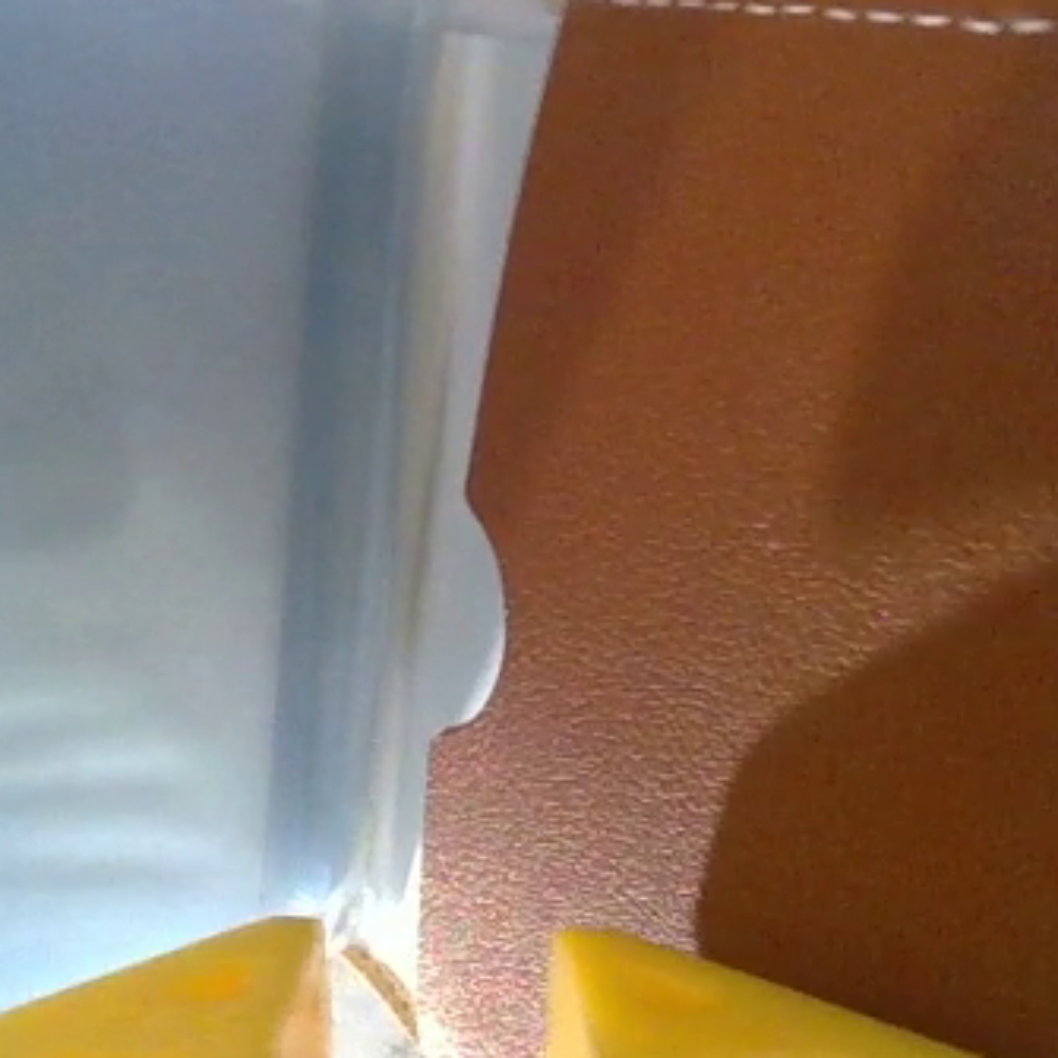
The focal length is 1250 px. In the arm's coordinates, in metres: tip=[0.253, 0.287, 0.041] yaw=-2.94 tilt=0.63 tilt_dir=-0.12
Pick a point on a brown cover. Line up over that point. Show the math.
Brown cover: at (955, 361)
Where the gripper would land: (528, 908)
Error right in the picture ≈ 0.030 m
Error up in the picture ≈ 0.049 m
Picture right, in the arm's axes = (cos(yaw), sin(yaw)) = (cos(-2.94), sin(-2.94)) = (-0.980, -0.200)
Picture up, in the arm's axes = (-sin(yaw), cos(yaw)) = (0.200, -0.980)
Move = error right × picture right + error up × picture up = 0.030 × (-0.980, -0.200) + 0.049 × (0.200, -0.980) = (-0.020, -0.054) m
Target = tip + move = (0.253, 0.287) + (-0.020, -0.054) = (0.233, 0.233) m
Distance to move = √((-0.020)² + (-0.054)²) = 0.058 m
Already lined up (within 0.02 m)? 0.058 ≥ 0.02, so no
